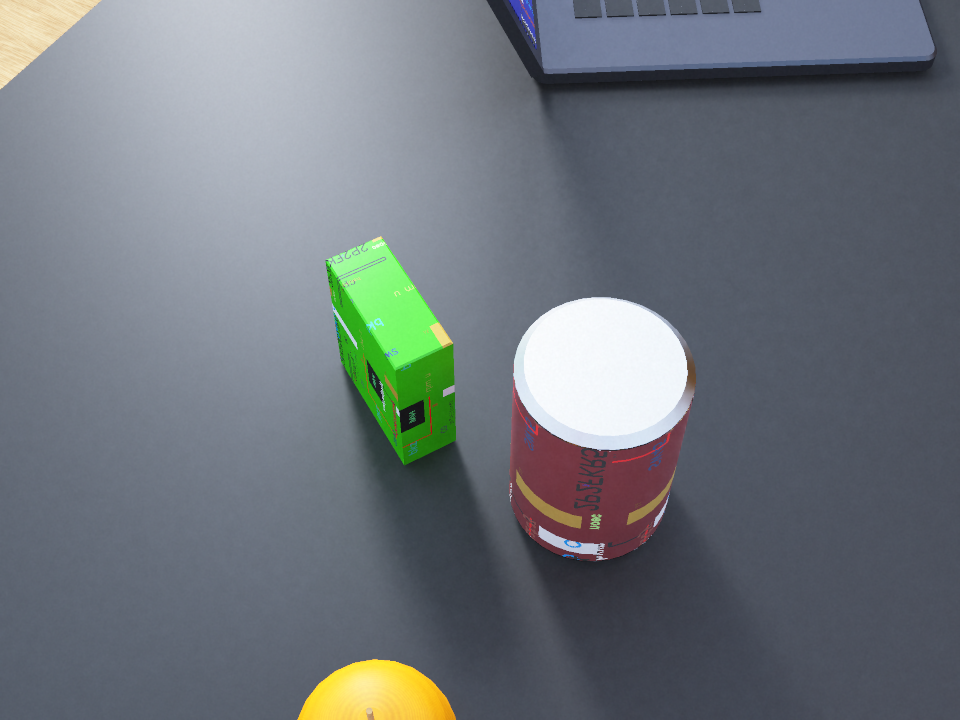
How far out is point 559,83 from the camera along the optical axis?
778 millimetres

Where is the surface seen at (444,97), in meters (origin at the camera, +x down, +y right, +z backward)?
(-0.152, -0.021, -0.775)

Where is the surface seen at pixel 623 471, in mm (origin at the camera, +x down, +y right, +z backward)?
(45, 58, -539)

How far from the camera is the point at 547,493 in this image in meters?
0.568

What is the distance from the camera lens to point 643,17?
79.5 centimetres

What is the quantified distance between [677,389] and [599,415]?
3.4 centimetres

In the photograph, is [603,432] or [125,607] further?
[125,607]

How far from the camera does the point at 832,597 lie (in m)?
0.603

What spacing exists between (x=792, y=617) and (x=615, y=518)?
97mm

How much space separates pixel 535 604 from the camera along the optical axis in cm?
60.1

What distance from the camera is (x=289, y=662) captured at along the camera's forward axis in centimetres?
58.6

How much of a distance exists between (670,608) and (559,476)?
0.315 feet

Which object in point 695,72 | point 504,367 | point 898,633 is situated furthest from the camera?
point 695,72

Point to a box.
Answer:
(393, 349)

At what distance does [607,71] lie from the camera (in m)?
0.772

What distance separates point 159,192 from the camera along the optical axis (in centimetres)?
73.5

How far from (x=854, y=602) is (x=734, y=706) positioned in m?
0.076
